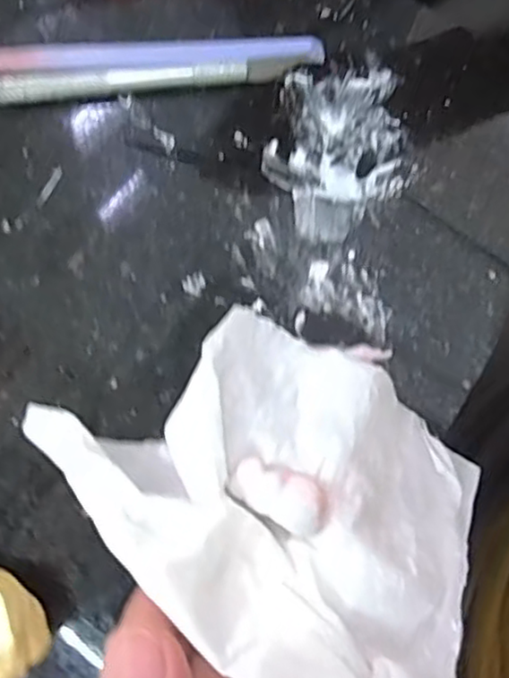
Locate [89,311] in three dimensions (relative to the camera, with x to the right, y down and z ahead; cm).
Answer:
(-5.1, -0.9, 20.8)

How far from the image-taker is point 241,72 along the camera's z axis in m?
0.23

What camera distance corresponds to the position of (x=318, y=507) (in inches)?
6.83

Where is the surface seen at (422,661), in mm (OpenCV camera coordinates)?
(38, 73, 174)

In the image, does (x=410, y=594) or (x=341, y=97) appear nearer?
(x=410, y=594)

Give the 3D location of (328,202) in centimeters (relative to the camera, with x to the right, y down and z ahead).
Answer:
(2.5, -4.6, 22.4)

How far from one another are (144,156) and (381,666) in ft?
0.52

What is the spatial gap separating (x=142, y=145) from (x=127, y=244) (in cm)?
3.7

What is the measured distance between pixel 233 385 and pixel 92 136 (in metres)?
0.10

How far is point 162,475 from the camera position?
0.18 meters

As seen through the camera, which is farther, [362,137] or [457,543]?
[362,137]

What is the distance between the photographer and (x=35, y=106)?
8.67 inches

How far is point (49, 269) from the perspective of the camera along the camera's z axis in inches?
8.26

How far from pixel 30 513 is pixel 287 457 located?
0.239 ft

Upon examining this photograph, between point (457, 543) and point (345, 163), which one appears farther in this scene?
point (345, 163)

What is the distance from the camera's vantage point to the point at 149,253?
0.701ft

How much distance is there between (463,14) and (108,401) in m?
0.28

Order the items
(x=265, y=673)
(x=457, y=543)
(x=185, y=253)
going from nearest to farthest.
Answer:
(x=265, y=673)
(x=457, y=543)
(x=185, y=253)

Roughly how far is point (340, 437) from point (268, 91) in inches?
4.88

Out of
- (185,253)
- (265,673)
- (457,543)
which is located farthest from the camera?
(185,253)

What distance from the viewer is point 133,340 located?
0.21 m

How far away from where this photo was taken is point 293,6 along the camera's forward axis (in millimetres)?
242

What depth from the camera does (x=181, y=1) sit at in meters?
0.24
